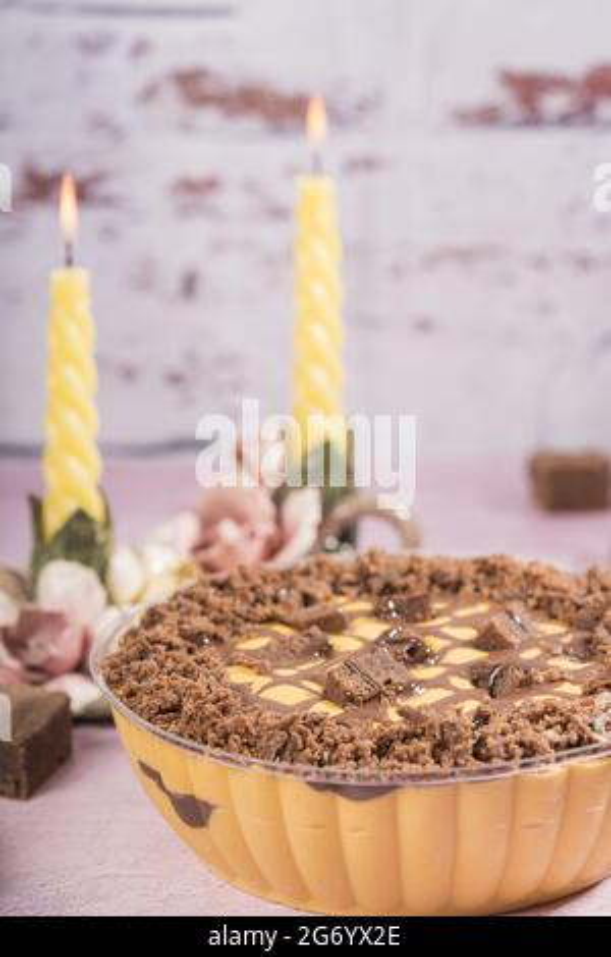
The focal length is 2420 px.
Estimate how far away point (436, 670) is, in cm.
89.7
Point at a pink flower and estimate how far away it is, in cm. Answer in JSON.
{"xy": [235, 528], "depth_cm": 108.8}
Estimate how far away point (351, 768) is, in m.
0.82
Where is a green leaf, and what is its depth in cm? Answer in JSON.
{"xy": [326, 479], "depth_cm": 110.5}
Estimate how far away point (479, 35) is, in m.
1.45
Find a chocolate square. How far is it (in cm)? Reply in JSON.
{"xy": [365, 679], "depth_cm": 86.9}
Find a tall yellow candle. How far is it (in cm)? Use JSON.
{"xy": [72, 387], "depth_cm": 106.1}
